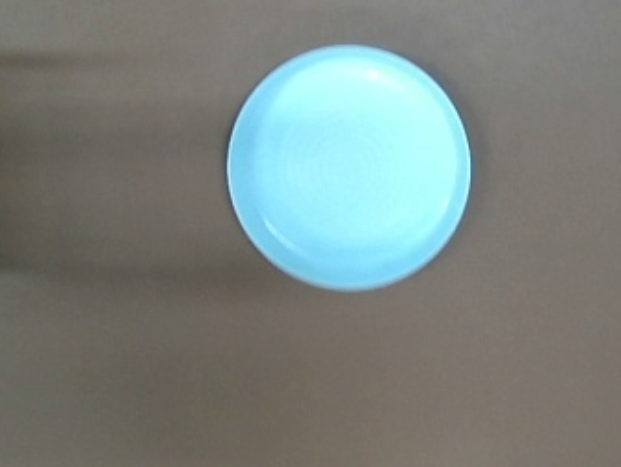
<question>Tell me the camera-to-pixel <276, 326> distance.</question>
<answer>59.9 centimeters</answer>
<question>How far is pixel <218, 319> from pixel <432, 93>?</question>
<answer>25.0 centimeters</answer>
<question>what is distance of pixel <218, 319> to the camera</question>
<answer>60.1 centimeters</answer>
